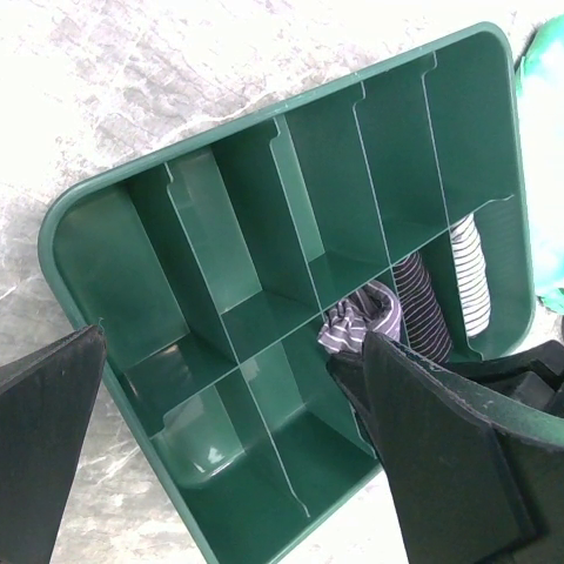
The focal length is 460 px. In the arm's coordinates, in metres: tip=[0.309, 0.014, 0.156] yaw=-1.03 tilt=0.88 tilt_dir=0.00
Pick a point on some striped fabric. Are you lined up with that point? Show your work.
Striped fabric: pixel (465, 237)
Spot straight below the gripper: (110, 279)
Error right in the picture ≈ 0.243 m
Error up in the picture ≈ 0.023 m
Picture right, in the arm's axes = (cos(yaw), sin(yaw)) = (cos(-1.03), sin(-1.03)) = (0.515, -0.857)
Picture up, in the arm's axes = (-sin(yaw), cos(yaw)) = (0.857, 0.515)
Move = error right × picture right + error up × picture up = 0.243 × (0.515, -0.857) + 0.023 × (0.857, 0.515) = (0.145, -0.196) m
New position = tip + move = (0.309, 0.014) + (0.145, -0.196) = (0.454, -0.182) m
Distance to move = √(0.145² + (-0.196)²) = 0.244 m
Lined up (within 0.02 m)? 0.244 ≥ 0.02, so no
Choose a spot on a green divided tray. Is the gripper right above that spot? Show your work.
Green divided tray: pixel (209, 252)
Spot straight below the gripper: (110, 279)
Error right in the picture ≈ 0.064 m
Error up in the picture ≈ 0.014 m
Picture right, in the arm's axes = (cos(yaw), sin(yaw)) = (cos(-1.03), sin(-1.03)) = (0.515, -0.857)
Picture up, in the arm's axes = (-sin(yaw), cos(yaw)) = (0.857, 0.515)
Move = error right × picture right + error up × picture up = 0.064 × (0.515, -0.857) + 0.014 × (0.857, 0.515) = (0.045, -0.048) m
New position = tip + move = (0.309, 0.014) + (0.045, -0.048) = (0.354, -0.034) m
Distance to move = √(0.045² + (-0.048)²) = 0.066 m
Lined up (within 0.02 m)? 0.066 ≥ 0.02, so no
